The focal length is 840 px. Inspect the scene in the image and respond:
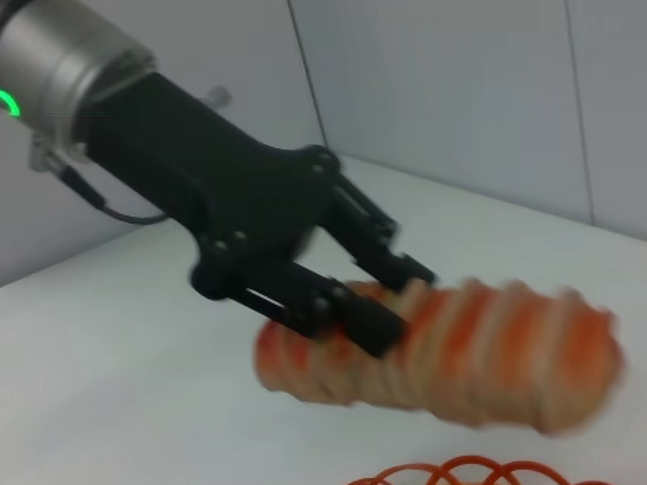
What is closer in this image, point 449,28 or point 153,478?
point 153,478

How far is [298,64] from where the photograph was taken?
98.6cm

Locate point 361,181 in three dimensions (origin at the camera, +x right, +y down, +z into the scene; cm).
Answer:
(4.0, -6.5, 89.4)

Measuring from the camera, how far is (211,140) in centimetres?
30.6

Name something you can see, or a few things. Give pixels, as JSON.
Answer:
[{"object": "bread", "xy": [475, 352]}]

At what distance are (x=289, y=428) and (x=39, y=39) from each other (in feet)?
0.95

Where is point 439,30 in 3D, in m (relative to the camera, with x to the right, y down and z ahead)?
(0.098, -0.180, 0.732)

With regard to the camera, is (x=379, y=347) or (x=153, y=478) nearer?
(x=379, y=347)

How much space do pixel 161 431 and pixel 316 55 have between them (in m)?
0.54

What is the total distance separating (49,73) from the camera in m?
0.30

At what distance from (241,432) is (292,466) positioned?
0.187ft

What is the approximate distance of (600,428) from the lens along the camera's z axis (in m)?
0.44

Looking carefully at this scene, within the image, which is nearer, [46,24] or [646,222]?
[46,24]

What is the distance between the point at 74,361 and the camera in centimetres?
67.4

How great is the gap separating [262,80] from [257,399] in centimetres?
50.8

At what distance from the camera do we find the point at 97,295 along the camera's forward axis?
0.79m

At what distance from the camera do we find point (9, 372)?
0.69m

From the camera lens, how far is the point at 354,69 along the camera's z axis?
2.919 ft
